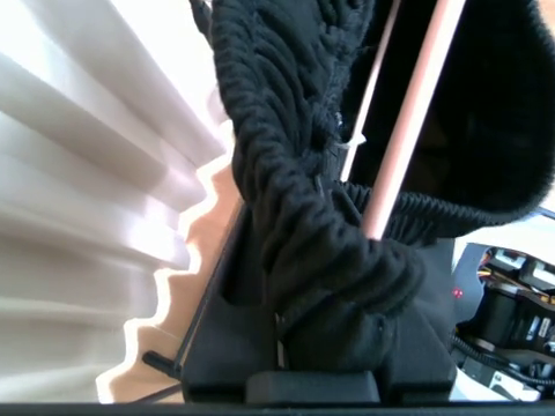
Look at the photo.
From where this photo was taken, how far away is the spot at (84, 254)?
39.4 inches
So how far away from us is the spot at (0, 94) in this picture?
26.5 inches
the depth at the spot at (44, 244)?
33.8 inches
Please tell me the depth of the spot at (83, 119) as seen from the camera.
32.0 inches
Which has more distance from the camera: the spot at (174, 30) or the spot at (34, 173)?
the spot at (174, 30)
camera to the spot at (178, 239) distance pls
53.2 inches
